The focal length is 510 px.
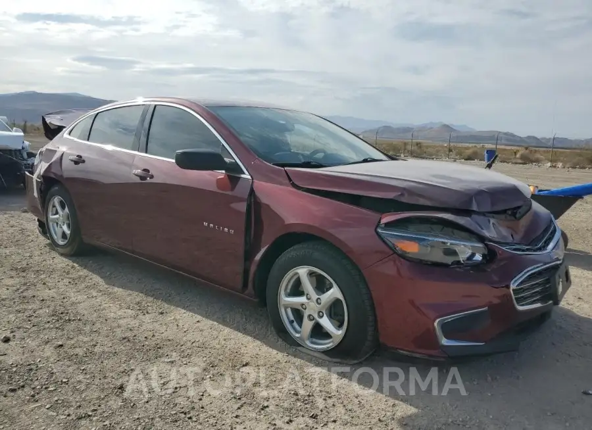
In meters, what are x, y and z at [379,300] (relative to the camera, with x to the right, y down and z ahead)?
(0.46, 0.47, 2.83)

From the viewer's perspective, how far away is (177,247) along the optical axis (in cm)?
386

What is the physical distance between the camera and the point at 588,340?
3537mm

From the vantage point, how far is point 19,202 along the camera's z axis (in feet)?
28.0

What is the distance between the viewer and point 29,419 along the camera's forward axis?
2.50 metres

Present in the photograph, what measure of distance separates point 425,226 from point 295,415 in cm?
120

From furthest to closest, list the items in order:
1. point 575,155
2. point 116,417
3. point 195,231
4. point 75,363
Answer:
point 575,155 → point 195,231 → point 75,363 → point 116,417

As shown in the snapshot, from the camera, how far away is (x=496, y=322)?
2.69 meters

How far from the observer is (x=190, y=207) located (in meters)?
3.71

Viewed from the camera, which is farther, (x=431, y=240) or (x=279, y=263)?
(x=279, y=263)

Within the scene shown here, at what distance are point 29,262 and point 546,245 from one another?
453cm

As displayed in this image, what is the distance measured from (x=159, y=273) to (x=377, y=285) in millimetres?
2594

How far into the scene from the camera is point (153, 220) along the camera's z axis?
4020 mm

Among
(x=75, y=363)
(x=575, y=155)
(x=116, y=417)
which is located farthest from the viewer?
(x=575, y=155)

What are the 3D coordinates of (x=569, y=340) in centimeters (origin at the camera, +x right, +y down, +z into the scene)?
(187, 86, 353)

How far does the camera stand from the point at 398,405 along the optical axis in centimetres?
271

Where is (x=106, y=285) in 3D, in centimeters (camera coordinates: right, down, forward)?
(-163, 60, 443)

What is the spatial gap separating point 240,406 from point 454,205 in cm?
155

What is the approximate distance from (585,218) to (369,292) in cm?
686

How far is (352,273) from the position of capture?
2.89 meters

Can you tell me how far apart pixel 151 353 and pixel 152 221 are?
1.17 meters

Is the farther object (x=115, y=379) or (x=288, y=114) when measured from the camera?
(x=288, y=114)

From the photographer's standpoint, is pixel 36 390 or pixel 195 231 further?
pixel 195 231
